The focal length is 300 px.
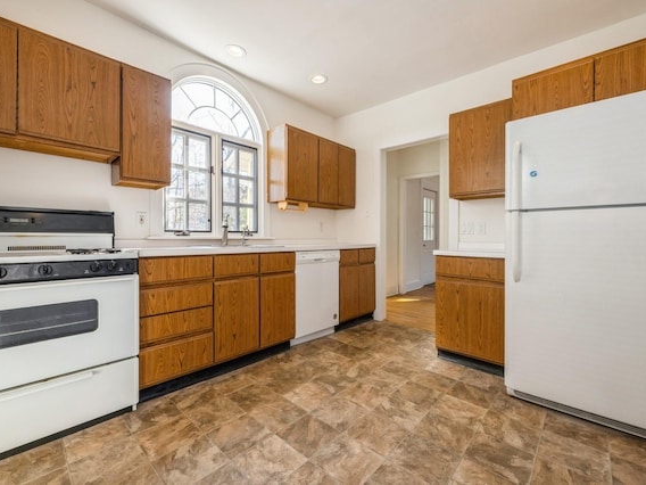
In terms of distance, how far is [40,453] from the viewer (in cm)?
143

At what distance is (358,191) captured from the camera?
3.94 m

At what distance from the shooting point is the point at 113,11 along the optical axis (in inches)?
86.3

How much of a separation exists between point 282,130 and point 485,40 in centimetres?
193

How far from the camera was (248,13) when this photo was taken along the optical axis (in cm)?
215

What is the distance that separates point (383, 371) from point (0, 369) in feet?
7.24

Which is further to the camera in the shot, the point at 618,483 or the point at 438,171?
the point at 438,171

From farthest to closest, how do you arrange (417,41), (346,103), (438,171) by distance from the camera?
1. (438,171)
2. (346,103)
3. (417,41)

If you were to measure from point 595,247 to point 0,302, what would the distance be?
2.99m

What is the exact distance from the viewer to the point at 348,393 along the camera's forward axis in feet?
6.59

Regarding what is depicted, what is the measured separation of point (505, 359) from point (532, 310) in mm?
387

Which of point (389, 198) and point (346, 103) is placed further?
point (389, 198)

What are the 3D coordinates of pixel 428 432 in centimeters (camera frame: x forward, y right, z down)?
(162, 56, 101)

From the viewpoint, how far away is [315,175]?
3.43 metres

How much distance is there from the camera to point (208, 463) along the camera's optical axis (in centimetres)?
138

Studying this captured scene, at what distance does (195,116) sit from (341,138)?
6.53ft

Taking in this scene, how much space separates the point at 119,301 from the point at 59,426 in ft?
2.14

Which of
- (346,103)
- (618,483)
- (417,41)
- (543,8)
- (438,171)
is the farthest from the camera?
(438,171)

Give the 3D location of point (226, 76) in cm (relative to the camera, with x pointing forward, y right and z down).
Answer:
(291, -93, -160)

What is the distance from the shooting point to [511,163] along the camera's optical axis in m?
1.93

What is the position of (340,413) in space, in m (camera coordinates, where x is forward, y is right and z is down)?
(1.78, 0.10, 1.01)

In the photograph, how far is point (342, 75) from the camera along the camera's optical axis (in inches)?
119
